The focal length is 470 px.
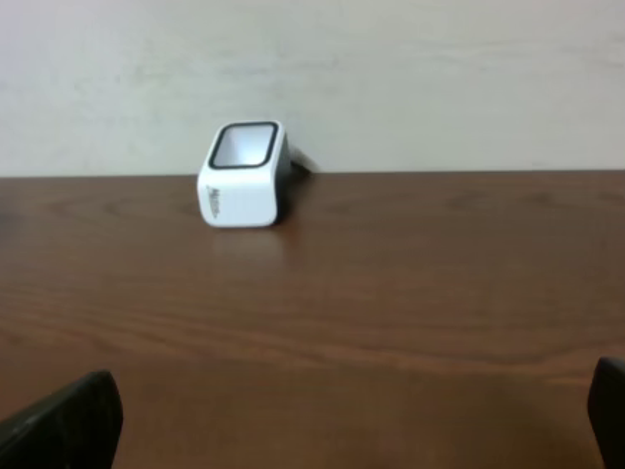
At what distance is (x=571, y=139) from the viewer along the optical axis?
54.4 centimetres

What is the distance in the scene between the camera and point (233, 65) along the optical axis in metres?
0.602

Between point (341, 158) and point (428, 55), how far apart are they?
0.172 meters

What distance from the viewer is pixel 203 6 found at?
575 millimetres

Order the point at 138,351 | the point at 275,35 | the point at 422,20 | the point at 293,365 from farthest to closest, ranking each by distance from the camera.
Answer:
the point at 275,35
the point at 422,20
the point at 138,351
the point at 293,365

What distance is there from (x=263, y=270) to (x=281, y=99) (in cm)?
26.5

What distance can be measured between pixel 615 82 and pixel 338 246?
37.0 cm

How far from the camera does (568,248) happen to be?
419 mm

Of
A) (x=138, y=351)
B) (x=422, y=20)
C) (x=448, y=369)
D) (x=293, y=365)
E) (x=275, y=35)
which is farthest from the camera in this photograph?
(x=275, y=35)

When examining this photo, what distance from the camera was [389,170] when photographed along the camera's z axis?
2.042 feet

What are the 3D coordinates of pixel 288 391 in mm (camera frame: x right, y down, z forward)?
(-16, 107, 317)

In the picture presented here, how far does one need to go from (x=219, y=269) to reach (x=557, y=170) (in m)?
0.426

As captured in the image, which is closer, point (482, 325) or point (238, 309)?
point (482, 325)

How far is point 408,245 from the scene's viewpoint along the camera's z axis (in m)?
0.456

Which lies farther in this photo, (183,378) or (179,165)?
(179,165)

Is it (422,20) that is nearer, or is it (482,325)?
(482,325)

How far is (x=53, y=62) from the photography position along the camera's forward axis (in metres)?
0.665

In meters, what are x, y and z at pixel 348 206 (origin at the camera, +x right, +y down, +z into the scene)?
(0.043, -0.033, 0.545)

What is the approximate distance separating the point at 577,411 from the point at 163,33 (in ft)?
1.987

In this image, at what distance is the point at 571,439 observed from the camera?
0.836ft

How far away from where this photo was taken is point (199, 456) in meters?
0.283

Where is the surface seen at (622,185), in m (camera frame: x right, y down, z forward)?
(0.360, -0.057, 0.512)

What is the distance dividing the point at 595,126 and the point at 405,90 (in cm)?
23.1
